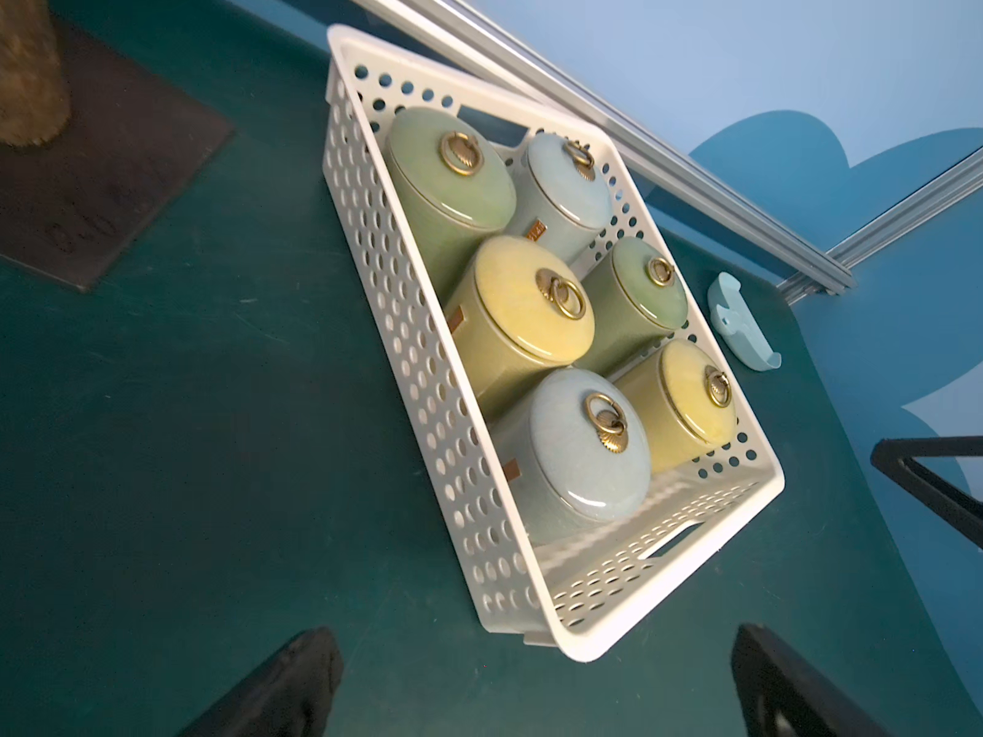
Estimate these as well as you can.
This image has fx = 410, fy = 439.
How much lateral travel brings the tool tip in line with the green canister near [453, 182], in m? Left by 0.045 m
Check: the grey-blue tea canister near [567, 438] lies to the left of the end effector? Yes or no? No
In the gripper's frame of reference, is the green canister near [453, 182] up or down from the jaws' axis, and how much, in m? Up by 0.084 m
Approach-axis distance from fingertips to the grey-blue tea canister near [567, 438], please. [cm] 10.4 cm
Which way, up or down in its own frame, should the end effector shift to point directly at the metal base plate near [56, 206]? Up
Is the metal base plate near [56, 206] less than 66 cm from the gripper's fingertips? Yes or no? Yes
